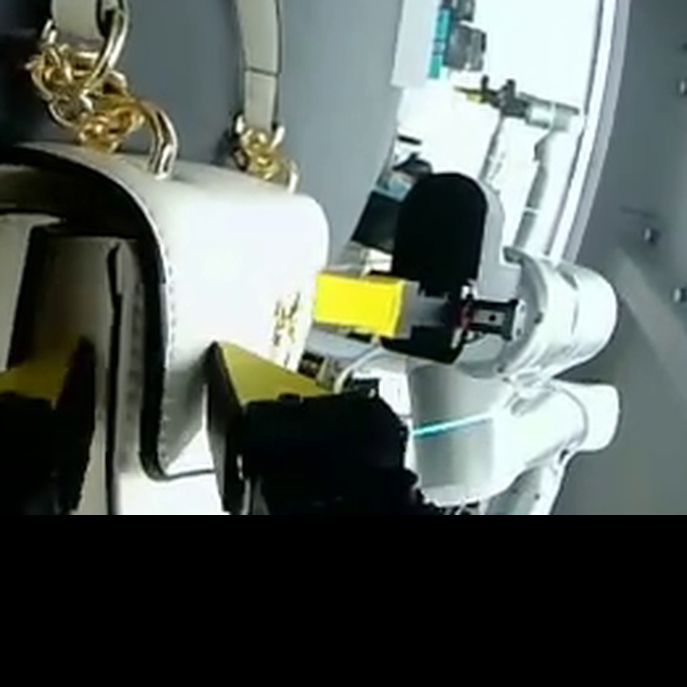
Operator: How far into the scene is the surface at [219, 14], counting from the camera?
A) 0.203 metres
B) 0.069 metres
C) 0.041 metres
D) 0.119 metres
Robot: A) 0.203 metres
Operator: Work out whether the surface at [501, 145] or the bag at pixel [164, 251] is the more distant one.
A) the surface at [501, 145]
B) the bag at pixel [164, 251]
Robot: A) the surface at [501, 145]
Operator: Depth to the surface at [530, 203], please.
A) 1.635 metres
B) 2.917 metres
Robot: A) 1.635 metres
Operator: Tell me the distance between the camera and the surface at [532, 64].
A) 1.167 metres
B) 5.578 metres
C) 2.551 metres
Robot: B) 5.578 metres
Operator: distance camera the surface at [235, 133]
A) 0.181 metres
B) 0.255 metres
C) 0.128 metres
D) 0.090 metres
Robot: B) 0.255 metres
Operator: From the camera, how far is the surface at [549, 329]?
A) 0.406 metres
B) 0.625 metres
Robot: A) 0.406 metres
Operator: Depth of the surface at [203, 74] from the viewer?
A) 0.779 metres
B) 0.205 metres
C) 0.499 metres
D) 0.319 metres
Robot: B) 0.205 metres
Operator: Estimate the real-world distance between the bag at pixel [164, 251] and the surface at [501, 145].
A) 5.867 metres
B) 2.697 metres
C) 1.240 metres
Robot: B) 2.697 metres
